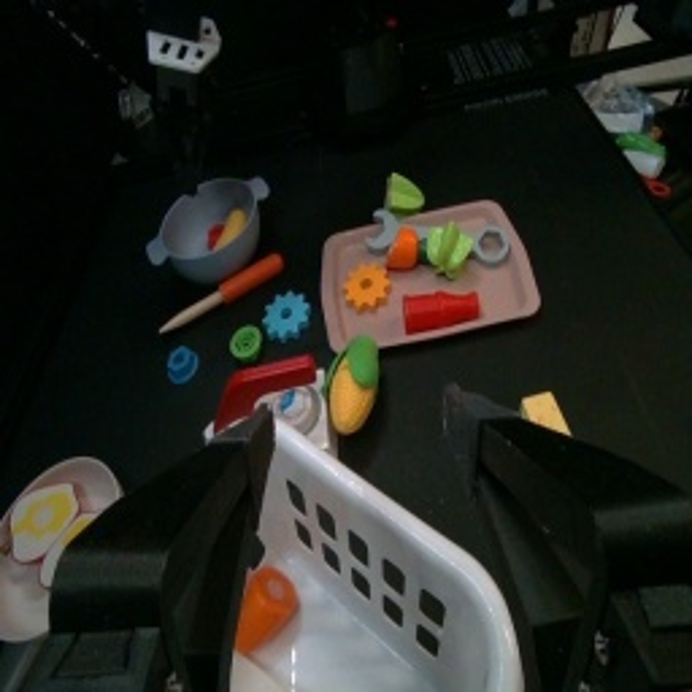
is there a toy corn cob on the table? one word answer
Yes
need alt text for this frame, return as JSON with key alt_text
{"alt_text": "Gripper view of toy food and toy tools scattered on a black table, with a white basket in the foreground"}
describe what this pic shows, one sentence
A wrist or gripper camera view of a black tabletop with toy food, toy tools and gears, a pink tray, a gray pot and a white basket between the gripper's black fingers.
What is the depth value of the point at [193, 323]? Measure in inches. Leave out the unit.
20.3
Find the depth of the white basket at pixel [377, 555]. Measure in inches. Leave out the unit.
9.9
please estimate depth for the point at [363, 306]
Measure in inches. Leave out the unit.
19.0
If I'm looking through this camera, how far away is the point at [263, 85]? Measure in inches. Leave out the unit.
29.3
